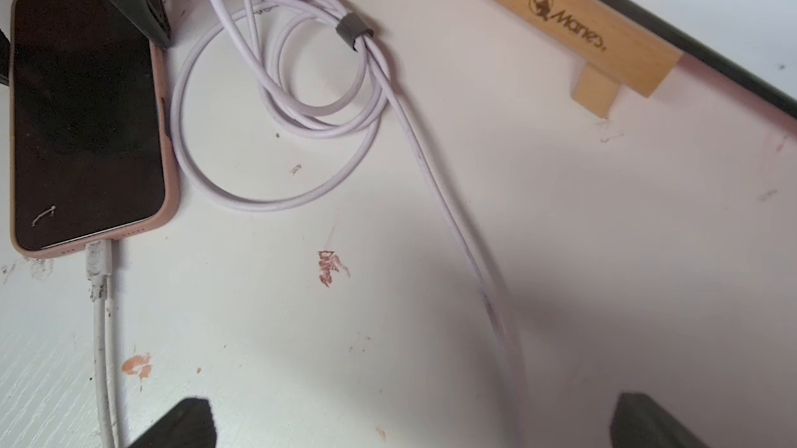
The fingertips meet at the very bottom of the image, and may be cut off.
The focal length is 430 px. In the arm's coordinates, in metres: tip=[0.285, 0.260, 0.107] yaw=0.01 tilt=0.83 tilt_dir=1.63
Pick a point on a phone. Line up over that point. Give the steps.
Phone: at (92, 162)
Where the gripper would land: (422, 393)
Offset right in the picture: about -0.164 m
Offset up in the picture: about 0.097 m
Picture right, in the arm's axes = (cos(yaw), sin(yaw)) = (cos(0.01), sin(0.01)) = (1.000, 0.010)
Picture up, in the arm's axes = (-sin(yaw), cos(yaw)) = (-0.010, 1.000)
Move = offset right * picture right + offset up * picture up = -0.164 * (1.000, 0.010) + 0.097 * (-0.010, 1.000) = (-0.165, 0.095) m
Target = tip + move = (0.285, 0.260) + (-0.165, 0.095) = (0.120, 0.355) m
Distance to move = sqrt((-0.165)^2 + 0.095^2) = 0.190 m
Lined up already (within 0.02 m)? 0.190 >= 0.02, so no
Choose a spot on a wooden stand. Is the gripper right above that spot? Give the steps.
Wooden stand: at (625, 55)
Where the gripper would land: (422, 393)
Offset right in the picture: about 0.083 m
Offset up in the picture: about 0.118 m
Picture right, in the arm's axes = (cos(yaw), sin(yaw)) = (cos(0.01), sin(0.01)) = (1.000, 0.010)
Picture up, in the arm's axes = (-sin(yaw), cos(yaw)) = (-0.010, 1.000)
Move = offset right * picture right + offset up * picture up = 0.083 * (1.000, 0.010) + 0.118 * (-0.010, 1.000) = (0.082, 0.119) m
Target = tip + move = (0.285, 0.260) + (0.082, 0.119) = (0.367, 0.379) m
Distance to move = sqrt(0.082^2 + 0.119^2) = 0.145 m
Lined up (within 0.02 m)? 0.145 >= 0.02, so no
